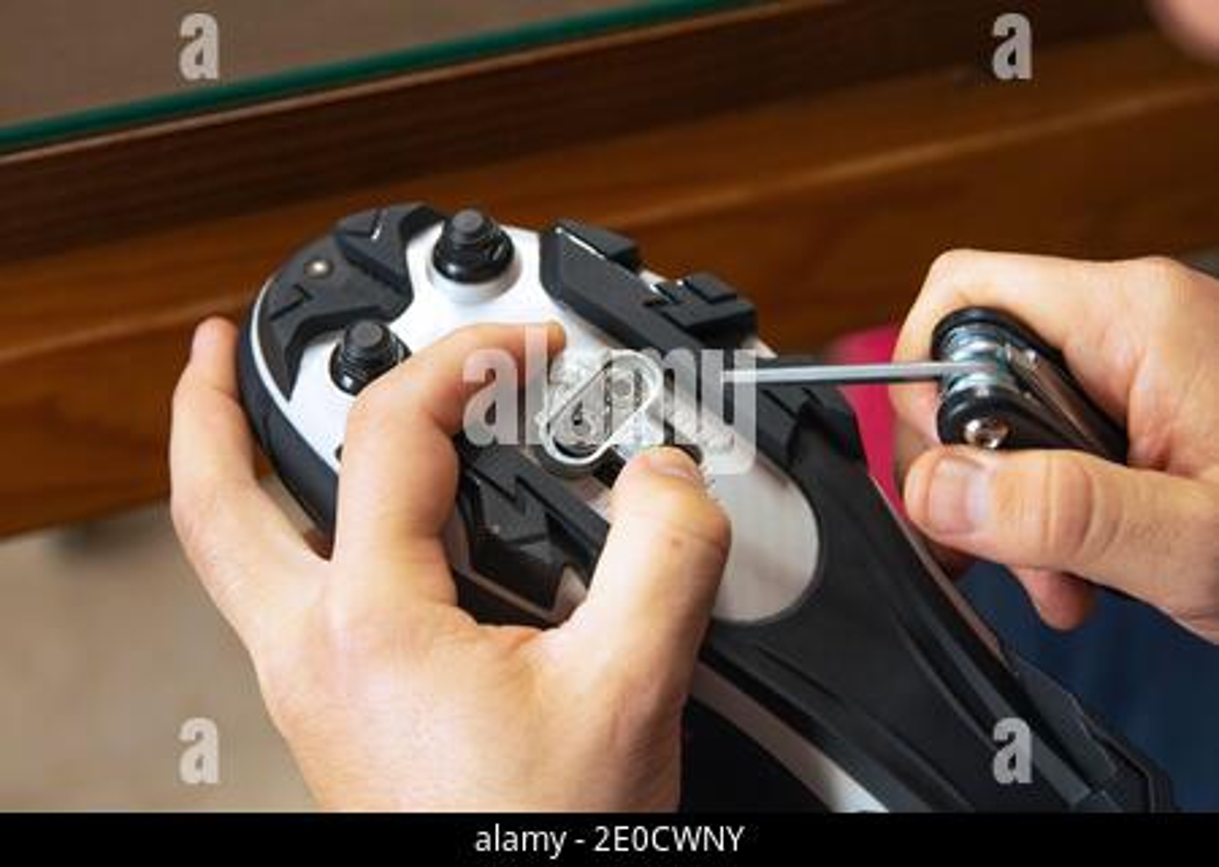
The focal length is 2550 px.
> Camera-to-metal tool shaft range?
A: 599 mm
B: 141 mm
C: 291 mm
A
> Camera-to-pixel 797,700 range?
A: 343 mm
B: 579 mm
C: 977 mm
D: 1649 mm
B
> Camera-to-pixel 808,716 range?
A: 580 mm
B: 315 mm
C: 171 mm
A
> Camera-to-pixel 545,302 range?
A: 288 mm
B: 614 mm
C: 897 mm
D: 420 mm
B
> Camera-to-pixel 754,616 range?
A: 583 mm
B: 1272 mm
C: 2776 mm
A
